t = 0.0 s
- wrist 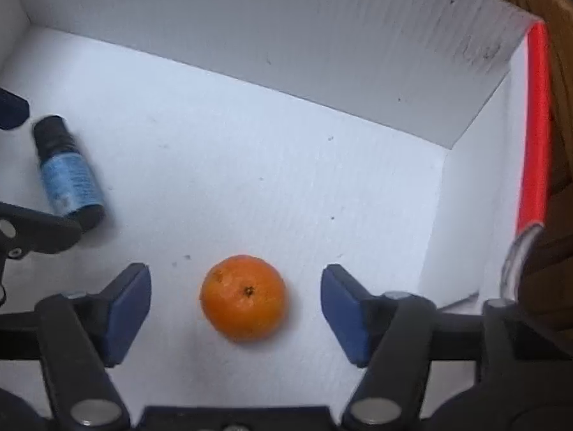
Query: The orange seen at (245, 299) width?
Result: Approximately 3.6cm.
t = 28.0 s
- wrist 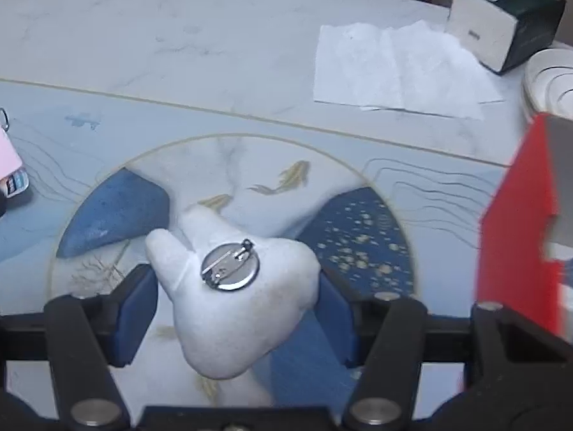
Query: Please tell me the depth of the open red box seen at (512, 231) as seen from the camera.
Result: Approximately 24.6cm.
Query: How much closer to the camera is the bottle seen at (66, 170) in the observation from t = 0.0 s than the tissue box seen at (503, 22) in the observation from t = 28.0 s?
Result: 20.9cm.
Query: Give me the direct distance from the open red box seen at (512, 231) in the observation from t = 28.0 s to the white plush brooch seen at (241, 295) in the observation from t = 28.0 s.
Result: Approximately 19.8cm.
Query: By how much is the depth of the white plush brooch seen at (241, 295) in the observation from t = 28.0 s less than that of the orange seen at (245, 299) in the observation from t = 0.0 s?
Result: 5.8cm.
